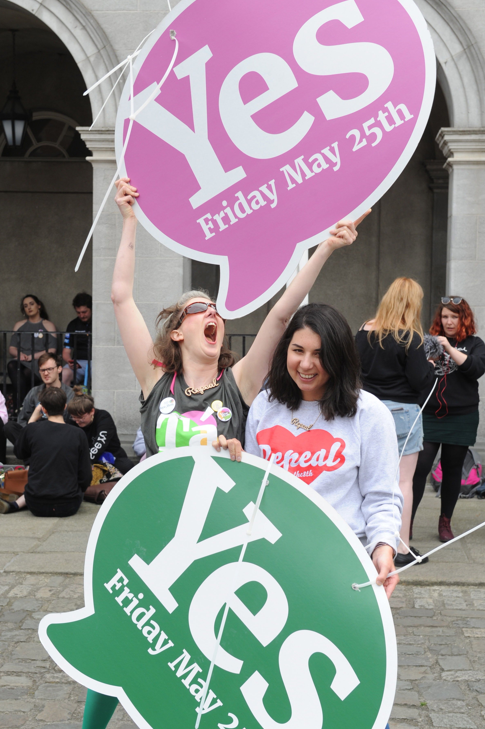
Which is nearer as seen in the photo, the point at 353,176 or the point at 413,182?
the point at 353,176

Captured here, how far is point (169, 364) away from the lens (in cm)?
294

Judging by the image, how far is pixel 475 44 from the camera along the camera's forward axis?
27.4 ft

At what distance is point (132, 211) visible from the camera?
2942 mm

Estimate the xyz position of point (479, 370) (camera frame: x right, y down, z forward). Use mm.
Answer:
(1701, 45, 6347)

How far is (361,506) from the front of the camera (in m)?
2.57

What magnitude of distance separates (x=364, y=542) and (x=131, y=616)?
28.0 inches

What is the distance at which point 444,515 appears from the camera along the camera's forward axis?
256 inches

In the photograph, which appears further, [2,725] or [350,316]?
[350,316]

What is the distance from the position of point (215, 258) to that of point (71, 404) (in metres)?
5.55

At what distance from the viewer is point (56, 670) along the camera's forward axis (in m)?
4.28

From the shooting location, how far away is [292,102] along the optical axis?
2750 millimetres

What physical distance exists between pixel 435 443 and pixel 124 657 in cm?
429

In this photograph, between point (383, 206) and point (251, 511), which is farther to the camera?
point (383, 206)

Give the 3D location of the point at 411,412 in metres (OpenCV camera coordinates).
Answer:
(1.10, 0.31, 5.77)

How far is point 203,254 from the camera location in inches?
112

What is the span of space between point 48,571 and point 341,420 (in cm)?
383

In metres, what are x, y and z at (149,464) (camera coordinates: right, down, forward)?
(-0.27, 0.29, 2.57)

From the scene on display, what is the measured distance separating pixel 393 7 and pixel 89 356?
7656 millimetres

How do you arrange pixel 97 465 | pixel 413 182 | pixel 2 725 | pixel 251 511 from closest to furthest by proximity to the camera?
pixel 251 511
pixel 2 725
pixel 97 465
pixel 413 182

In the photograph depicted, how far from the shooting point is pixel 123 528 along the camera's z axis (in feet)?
8.53

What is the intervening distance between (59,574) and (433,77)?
4290 mm

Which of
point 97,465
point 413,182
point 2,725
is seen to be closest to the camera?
point 2,725
